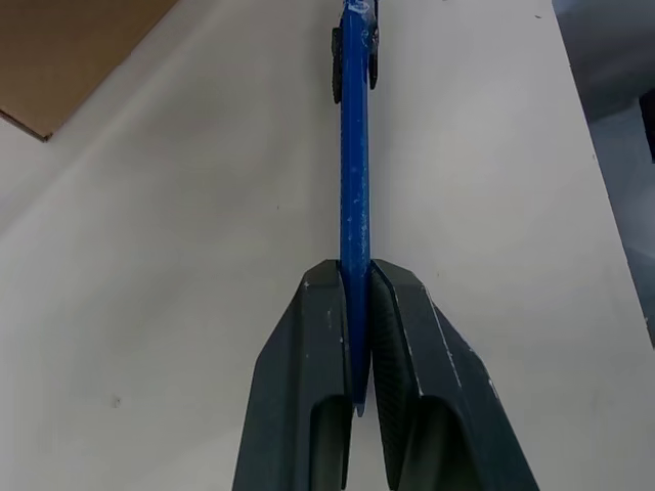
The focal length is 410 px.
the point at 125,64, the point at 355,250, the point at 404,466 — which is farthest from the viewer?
the point at 125,64

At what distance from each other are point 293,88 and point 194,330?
0.258ft

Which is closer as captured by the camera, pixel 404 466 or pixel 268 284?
pixel 404 466

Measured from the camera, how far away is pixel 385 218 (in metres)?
0.107

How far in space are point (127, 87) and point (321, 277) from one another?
0.327 ft

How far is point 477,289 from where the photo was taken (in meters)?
0.099

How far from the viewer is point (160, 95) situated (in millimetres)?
135

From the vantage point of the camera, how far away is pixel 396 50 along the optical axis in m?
0.123

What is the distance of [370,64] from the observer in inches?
4.36

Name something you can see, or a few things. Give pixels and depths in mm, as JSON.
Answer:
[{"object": "blue cutter", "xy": [354, 164], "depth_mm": 97}]

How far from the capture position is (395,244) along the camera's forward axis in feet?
0.340

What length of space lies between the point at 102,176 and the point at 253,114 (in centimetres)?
5.4

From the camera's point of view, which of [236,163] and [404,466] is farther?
[236,163]

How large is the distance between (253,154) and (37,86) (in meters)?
0.063

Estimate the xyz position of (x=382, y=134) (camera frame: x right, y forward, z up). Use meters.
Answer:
(0.016, 0.115, 0.032)

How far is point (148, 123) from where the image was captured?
133 millimetres

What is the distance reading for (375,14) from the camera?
11.4cm

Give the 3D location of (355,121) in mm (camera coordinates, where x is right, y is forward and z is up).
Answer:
(7, 100, 31)
